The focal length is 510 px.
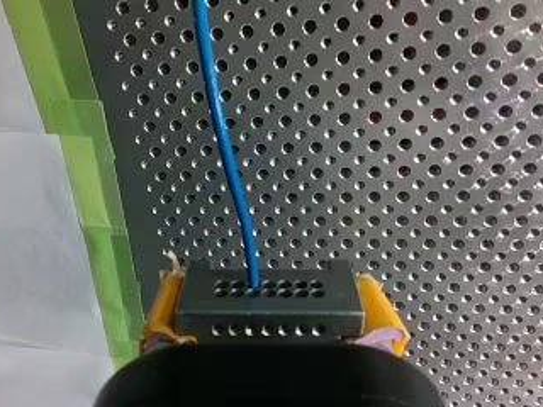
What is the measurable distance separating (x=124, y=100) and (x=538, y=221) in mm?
304

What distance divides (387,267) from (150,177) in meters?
0.197

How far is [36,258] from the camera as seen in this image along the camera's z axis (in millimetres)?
459

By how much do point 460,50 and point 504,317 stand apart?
0.707 feet

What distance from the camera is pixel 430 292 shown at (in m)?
0.405

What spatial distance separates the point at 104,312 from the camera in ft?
1.550

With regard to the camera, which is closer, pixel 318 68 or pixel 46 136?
pixel 318 68

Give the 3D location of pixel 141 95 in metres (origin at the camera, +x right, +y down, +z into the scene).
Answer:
(-0.092, -0.076, 0.364)

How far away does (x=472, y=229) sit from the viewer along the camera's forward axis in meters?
0.377

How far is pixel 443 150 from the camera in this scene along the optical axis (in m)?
0.348

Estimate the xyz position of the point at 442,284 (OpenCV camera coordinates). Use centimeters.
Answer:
(13.3, 6.3, 39.9)

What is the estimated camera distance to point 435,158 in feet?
1.152

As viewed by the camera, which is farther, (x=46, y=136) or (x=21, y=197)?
(x=21, y=197)

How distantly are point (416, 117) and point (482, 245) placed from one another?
0.113 meters

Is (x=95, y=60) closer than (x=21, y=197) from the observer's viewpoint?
Yes

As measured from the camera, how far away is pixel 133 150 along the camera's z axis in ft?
1.257

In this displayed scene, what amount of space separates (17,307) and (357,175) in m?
0.362

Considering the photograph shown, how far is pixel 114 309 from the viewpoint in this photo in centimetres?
46.8

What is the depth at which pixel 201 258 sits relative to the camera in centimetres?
42.3

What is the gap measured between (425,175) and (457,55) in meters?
0.082

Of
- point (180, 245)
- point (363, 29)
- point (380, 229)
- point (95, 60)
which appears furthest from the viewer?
point (180, 245)

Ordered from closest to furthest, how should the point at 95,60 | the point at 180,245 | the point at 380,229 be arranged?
the point at 95,60, the point at 380,229, the point at 180,245

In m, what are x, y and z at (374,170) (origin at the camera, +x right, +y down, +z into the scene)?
(0.073, -0.024, 0.368)
